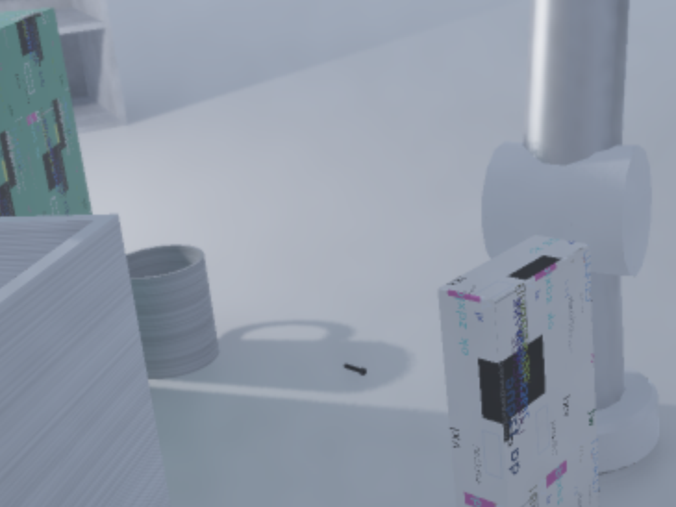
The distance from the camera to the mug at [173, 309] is 89cm.
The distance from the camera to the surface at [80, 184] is 84cm.
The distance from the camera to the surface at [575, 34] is 65cm.
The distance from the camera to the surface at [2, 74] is 71cm.
